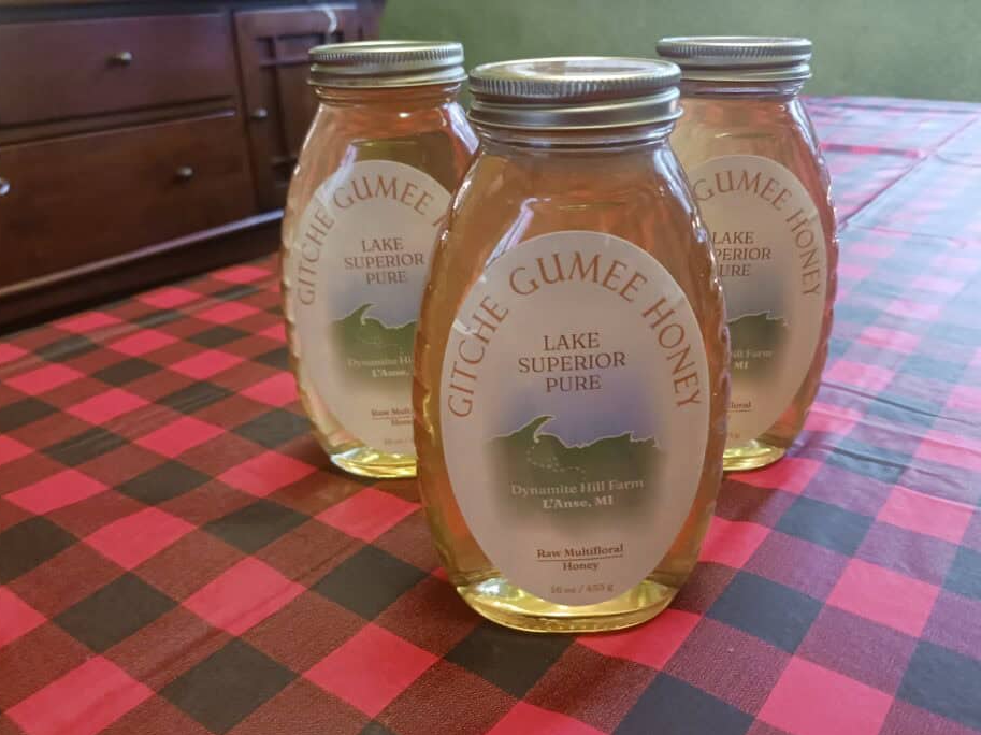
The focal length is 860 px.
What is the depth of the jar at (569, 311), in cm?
22.6
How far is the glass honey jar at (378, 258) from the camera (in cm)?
30.1
